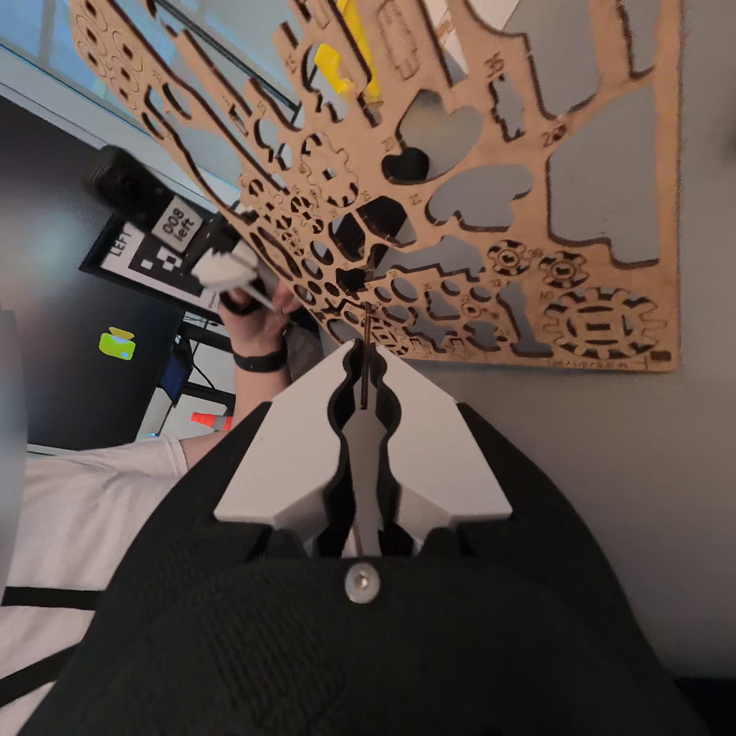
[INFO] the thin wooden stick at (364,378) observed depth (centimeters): 13.3
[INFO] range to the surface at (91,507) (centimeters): 29.7
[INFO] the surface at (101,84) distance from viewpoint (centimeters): 203.8
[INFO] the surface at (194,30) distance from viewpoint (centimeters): 196.3
